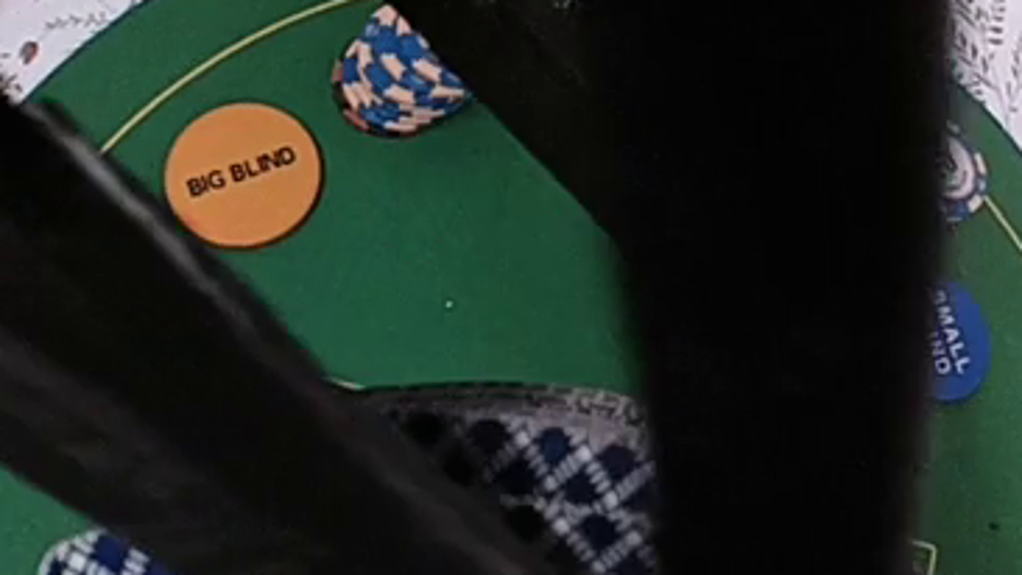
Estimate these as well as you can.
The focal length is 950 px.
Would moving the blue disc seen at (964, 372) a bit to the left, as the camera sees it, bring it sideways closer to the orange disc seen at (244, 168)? yes
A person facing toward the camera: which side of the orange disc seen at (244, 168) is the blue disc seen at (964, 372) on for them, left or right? left
